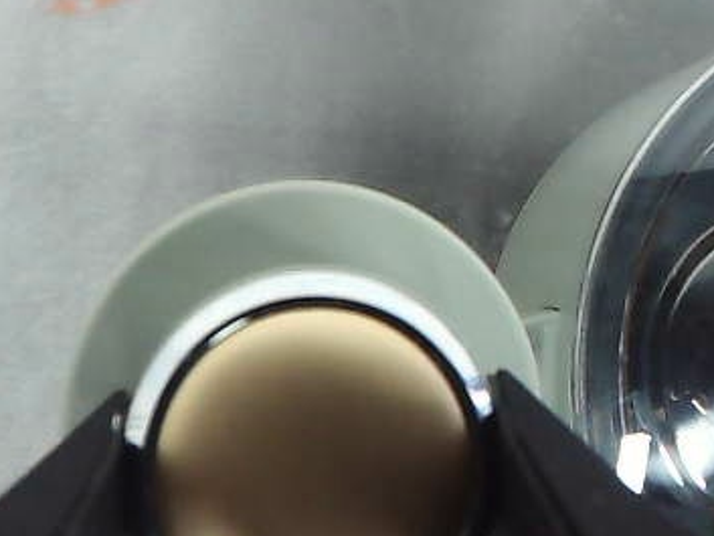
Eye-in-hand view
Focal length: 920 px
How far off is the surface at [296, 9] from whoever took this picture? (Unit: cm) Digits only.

40.5

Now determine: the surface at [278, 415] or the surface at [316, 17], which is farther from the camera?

surface at [316, 17]

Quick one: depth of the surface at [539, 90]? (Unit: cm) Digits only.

40.4

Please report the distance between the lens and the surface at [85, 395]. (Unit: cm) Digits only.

13.0

